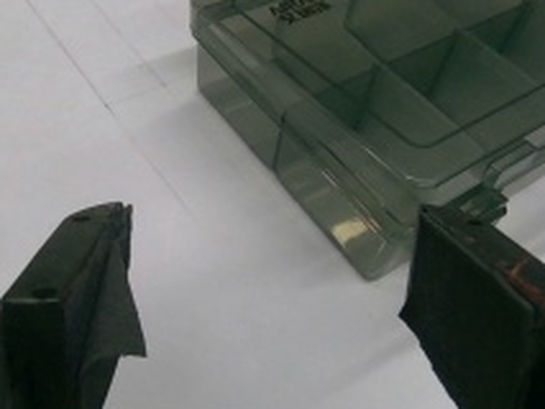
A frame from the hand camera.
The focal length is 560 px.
* **shallower of pixel [413, 44] and pixel [257, 60]:** Pixel [257, 60]
* **further back: the box near [451, 67] or pixel [70, 282]:** The box near [451, 67]
* **nearest to cam (pixel [193, 190]|pixel [400, 157]):** Pixel [400, 157]
* **pixel [55, 67]/pixel [364, 190] closer to camera:** Pixel [364, 190]
